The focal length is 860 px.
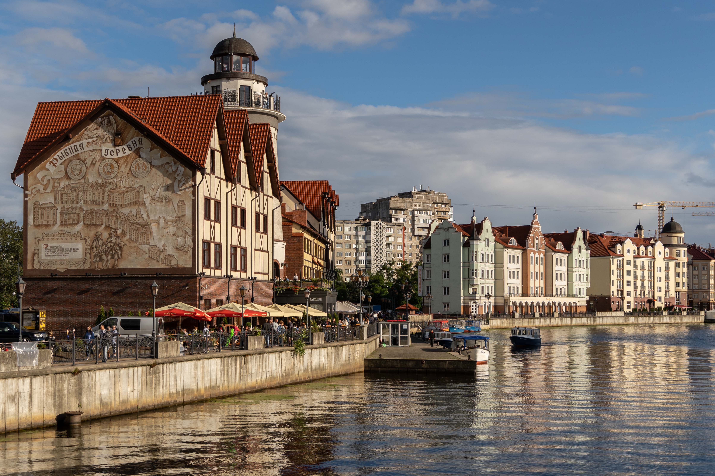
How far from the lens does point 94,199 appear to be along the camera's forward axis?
1889 inches

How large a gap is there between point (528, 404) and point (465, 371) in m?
15.2

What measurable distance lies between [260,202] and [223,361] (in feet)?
69.9

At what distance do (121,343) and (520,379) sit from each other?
30.2m

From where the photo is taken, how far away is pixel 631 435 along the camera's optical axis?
32.3 m

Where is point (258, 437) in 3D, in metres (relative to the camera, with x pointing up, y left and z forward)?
(-7.09, 3.50, 30.32)

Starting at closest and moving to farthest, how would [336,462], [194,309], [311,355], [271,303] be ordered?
[336,462]
[194,309]
[311,355]
[271,303]

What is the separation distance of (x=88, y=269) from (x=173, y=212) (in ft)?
18.7

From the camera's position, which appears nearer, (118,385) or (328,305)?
(118,385)

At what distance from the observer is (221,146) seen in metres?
52.6

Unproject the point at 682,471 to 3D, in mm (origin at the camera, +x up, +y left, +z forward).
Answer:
(-6900, -9595, 25533)

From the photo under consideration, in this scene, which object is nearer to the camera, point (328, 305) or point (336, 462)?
point (336, 462)

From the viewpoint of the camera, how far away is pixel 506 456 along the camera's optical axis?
27.6 metres

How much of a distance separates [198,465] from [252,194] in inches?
1370

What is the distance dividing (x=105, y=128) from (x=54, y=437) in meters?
24.0

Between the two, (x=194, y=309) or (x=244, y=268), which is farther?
(x=244, y=268)

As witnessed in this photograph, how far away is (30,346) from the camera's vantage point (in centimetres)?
2971

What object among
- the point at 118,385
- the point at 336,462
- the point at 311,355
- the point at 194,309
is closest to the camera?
the point at 336,462

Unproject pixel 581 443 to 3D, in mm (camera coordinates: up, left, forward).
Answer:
(-7230, -7868, 30383)

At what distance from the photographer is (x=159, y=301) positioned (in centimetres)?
4703

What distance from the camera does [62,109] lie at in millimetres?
51780

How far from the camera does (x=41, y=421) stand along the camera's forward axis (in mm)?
29397

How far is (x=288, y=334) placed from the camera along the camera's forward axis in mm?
49593
